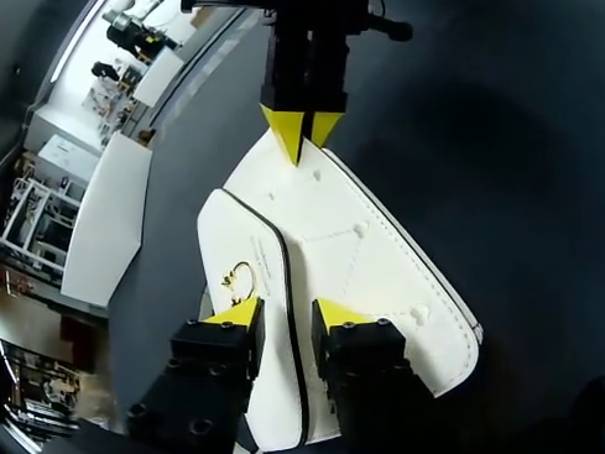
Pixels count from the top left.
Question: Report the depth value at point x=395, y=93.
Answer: 7.9 in

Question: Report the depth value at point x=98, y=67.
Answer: 118.4 in

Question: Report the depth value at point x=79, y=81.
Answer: 124.6 in

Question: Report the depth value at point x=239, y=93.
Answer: 16.2 in

